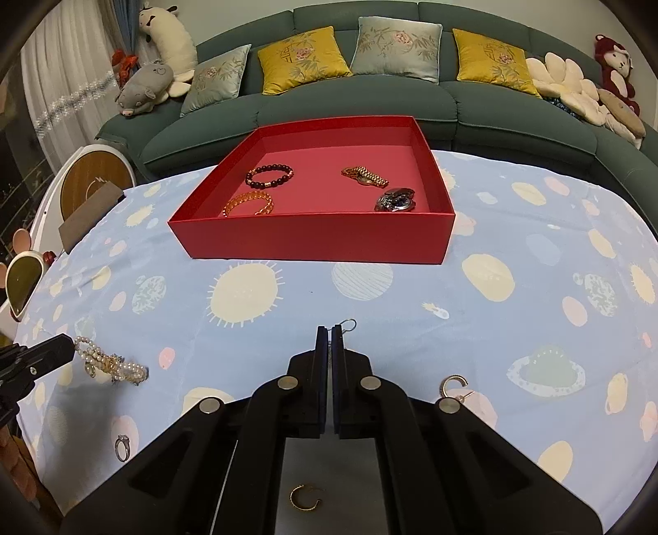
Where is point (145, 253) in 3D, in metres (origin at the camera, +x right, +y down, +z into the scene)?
(-0.234, -0.017, 0.260)

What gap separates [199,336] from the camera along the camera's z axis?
172 mm

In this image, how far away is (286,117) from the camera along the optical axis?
2.504ft

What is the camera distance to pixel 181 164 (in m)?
0.938

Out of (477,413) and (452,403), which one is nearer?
(452,403)

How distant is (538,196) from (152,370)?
1.455ft

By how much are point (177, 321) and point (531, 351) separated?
0.274 m

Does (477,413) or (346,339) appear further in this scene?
(346,339)

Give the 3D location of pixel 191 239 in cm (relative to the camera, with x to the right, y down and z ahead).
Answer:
(-12.8, -2.6, 20.9)

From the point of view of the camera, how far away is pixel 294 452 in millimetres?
112

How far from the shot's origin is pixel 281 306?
18.1 cm

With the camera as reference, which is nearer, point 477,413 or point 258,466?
point 258,466

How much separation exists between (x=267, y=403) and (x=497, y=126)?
930 millimetres

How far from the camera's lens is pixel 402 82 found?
0.750 m

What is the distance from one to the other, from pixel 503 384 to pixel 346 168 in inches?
10.96

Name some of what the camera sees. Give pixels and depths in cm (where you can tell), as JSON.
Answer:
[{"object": "hoop earring", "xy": [452, 385]}, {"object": "silver watch", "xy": [395, 200], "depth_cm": 22.5}, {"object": "gold ear cuff", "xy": [304, 498]}, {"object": "red box", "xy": [313, 239], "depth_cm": 18.7}, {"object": "dark bead bracelet", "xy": [269, 175]}, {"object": "gold watch", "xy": [364, 176], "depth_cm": 27.4}]

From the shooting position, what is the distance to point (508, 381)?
116 millimetres

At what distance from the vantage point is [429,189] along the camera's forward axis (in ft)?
0.746
